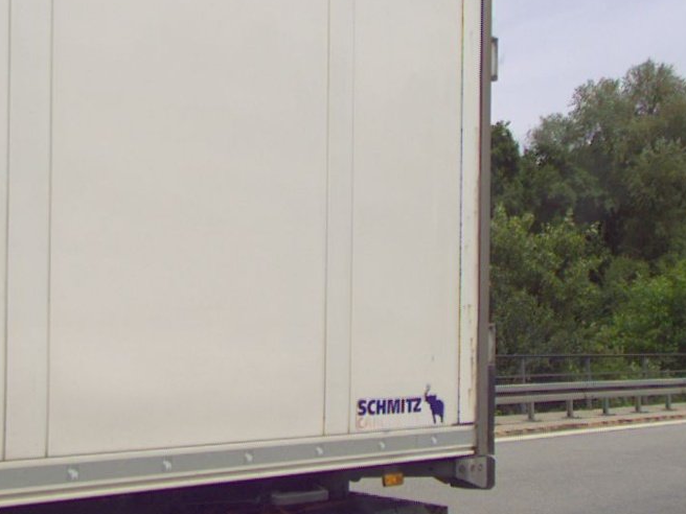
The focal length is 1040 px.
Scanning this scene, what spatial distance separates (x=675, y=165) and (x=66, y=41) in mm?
64676

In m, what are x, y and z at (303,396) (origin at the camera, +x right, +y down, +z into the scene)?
(-0.13, 0.43, 3.33)

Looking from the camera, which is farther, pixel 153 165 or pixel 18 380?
pixel 153 165

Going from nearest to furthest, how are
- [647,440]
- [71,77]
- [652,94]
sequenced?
[71,77]
[647,440]
[652,94]

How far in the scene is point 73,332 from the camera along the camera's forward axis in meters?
2.66

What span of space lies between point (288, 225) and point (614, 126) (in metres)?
65.9

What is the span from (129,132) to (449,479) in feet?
28.7

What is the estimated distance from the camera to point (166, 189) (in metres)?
2.94

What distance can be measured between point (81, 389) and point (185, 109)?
2.84 feet

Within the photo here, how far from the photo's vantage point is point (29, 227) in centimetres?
256

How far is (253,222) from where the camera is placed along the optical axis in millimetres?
3186

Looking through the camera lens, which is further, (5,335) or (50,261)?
(50,261)

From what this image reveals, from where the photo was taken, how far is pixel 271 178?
129 inches

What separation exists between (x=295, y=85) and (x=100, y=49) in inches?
30.4

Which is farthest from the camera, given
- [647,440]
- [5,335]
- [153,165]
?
[647,440]

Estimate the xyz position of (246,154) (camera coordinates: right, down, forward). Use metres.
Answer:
(-0.30, -0.30, 3.19)

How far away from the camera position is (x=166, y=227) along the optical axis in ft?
9.62

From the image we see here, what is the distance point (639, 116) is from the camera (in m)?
67.0

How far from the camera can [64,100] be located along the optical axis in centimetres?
270

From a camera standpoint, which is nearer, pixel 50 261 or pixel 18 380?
pixel 18 380

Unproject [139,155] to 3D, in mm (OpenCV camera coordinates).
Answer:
(-569, -274, 2868)

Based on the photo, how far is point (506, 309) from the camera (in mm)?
39057

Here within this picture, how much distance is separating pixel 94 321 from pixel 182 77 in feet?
2.44
